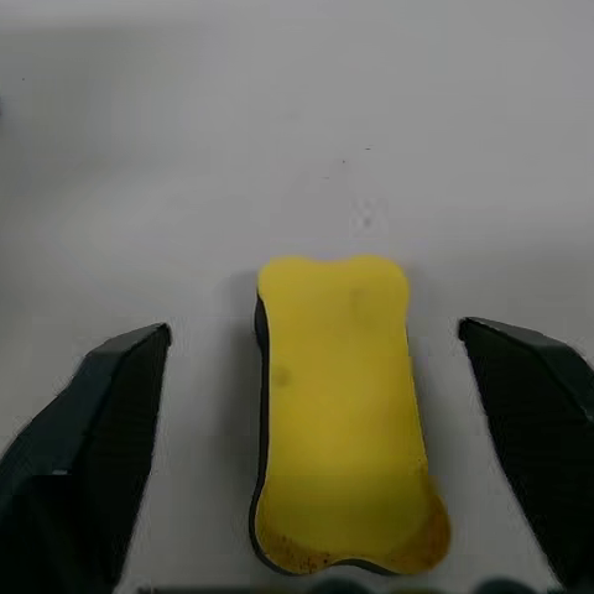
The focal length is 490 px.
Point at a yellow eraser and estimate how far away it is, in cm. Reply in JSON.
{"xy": [345, 494], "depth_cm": 9.3}
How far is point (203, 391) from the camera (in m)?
0.126
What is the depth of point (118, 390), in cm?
7.4
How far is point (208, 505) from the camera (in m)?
0.109
